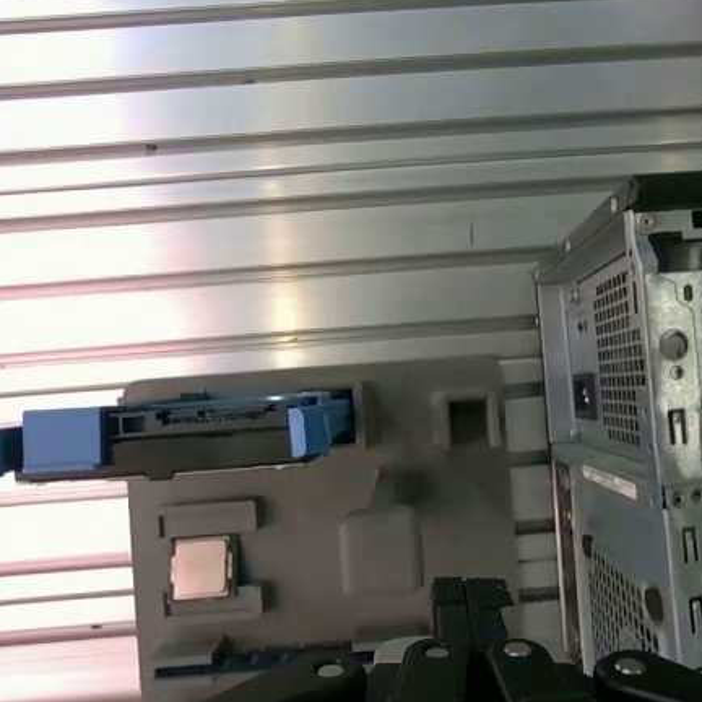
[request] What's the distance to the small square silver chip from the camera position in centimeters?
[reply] 35.5
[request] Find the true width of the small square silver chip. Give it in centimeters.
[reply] 3.4
